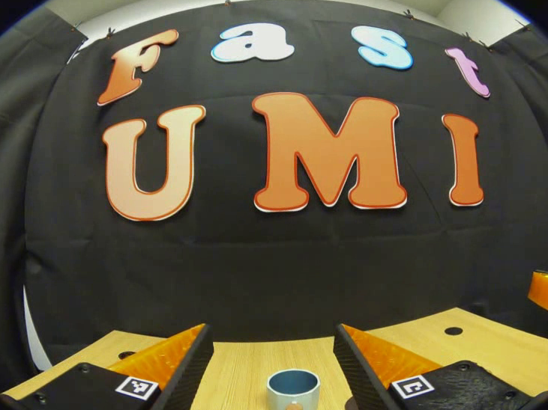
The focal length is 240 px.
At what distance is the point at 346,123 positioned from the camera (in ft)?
1.667

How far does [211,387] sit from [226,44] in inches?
36.31

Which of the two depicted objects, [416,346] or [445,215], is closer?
[416,346]

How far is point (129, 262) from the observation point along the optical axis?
0.494 meters

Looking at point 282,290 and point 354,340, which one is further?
point 282,290

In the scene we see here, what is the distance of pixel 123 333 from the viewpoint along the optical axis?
1.601ft

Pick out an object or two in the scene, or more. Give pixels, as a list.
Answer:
- pale cup (293, 394)

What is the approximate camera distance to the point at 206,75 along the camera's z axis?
51.4cm

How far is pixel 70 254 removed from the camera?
486 millimetres

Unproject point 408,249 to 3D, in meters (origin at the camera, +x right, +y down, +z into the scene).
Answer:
(0.335, 0.120, 0.521)

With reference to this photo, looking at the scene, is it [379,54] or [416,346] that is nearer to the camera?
[416,346]

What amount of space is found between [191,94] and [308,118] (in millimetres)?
291

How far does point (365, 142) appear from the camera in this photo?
506mm

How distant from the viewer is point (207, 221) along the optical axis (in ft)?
1.622

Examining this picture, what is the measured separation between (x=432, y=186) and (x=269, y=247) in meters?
0.461

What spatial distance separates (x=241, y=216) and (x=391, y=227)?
1.149ft

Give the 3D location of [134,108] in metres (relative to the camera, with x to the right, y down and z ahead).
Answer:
(-0.362, -0.298, 0.506)

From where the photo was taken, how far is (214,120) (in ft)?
1.650
